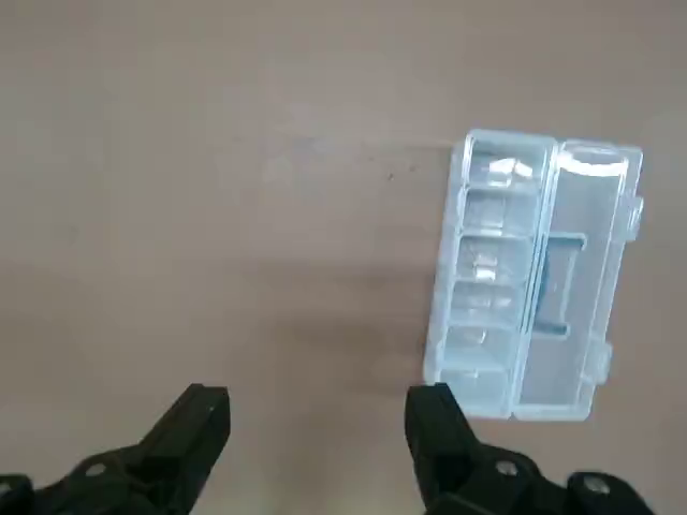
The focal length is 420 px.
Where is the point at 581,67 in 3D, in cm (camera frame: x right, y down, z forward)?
(31.8, -26.5, 55.9)

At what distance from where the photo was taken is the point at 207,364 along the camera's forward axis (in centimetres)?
61.4

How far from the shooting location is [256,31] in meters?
0.548

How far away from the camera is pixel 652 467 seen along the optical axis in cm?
65.1

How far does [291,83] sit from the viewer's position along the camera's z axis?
0.558 metres

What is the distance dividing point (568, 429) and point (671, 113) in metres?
0.483

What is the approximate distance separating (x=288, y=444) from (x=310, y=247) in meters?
0.307

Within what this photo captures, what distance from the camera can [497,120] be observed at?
568 millimetres

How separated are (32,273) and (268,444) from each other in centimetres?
42.7

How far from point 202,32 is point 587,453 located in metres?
0.838

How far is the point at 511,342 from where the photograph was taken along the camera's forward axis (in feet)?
1.744

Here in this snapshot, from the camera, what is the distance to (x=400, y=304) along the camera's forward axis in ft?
1.984

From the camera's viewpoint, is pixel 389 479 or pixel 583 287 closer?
pixel 583 287

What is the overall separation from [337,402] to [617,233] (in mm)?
448

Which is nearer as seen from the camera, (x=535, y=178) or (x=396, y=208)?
(x=535, y=178)

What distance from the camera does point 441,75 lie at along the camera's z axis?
22.00 inches

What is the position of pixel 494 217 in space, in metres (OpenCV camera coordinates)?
(0.208, -0.063, 0.585)

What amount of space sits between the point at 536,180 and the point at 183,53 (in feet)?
1.601

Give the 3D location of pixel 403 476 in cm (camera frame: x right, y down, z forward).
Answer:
(8.8, 33.6, 64.5)

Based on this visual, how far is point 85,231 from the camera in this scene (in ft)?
1.918

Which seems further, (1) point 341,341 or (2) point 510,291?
(1) point 341,341
